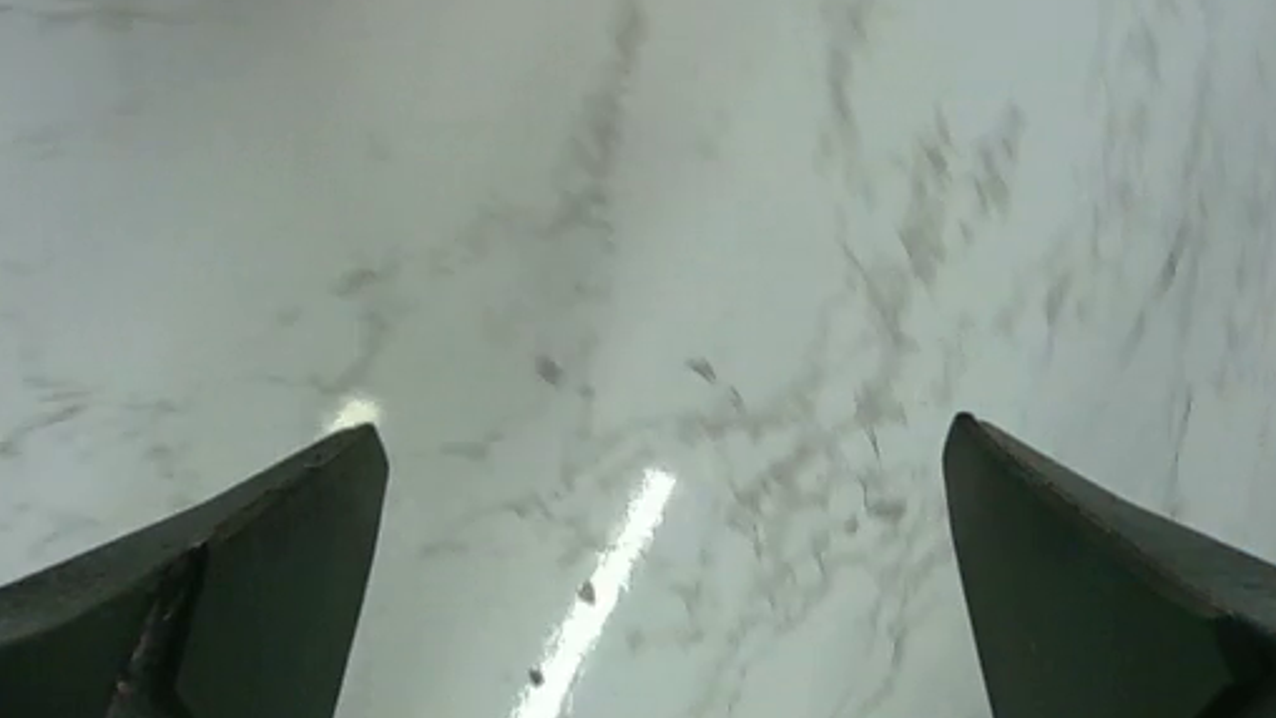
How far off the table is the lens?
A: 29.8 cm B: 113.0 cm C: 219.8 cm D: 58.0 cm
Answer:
A
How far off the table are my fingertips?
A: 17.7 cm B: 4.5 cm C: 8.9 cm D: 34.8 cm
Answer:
A
